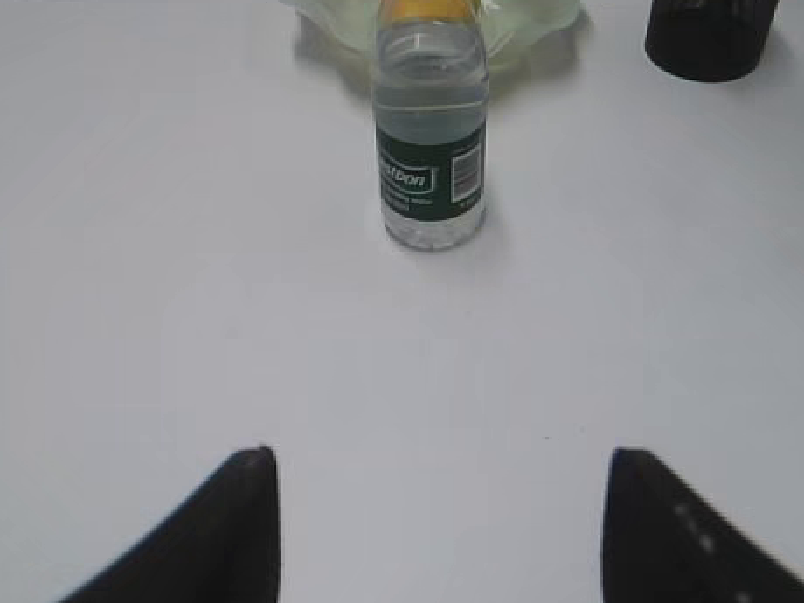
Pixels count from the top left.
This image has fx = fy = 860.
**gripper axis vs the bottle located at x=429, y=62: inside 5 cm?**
yes

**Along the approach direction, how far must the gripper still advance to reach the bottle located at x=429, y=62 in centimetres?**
30.4 cm

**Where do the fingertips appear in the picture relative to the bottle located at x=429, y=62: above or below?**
below

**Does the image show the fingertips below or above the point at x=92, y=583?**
above

